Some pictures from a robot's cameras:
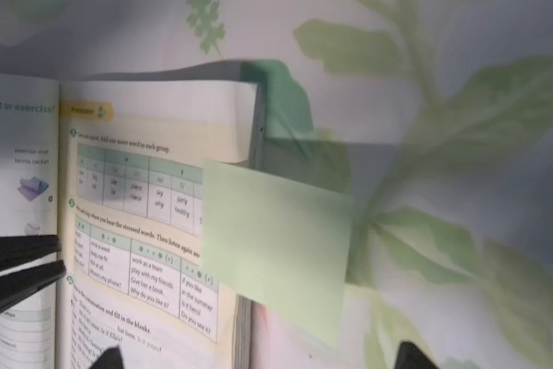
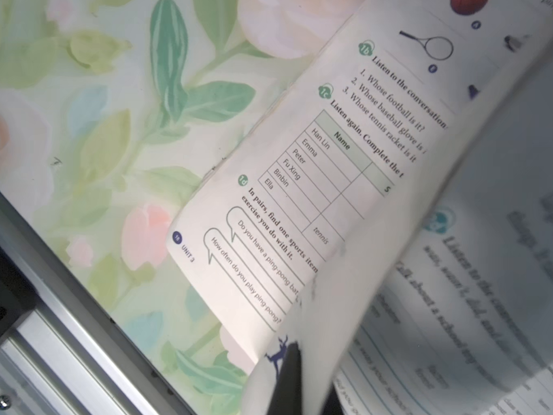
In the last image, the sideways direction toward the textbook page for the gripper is right.
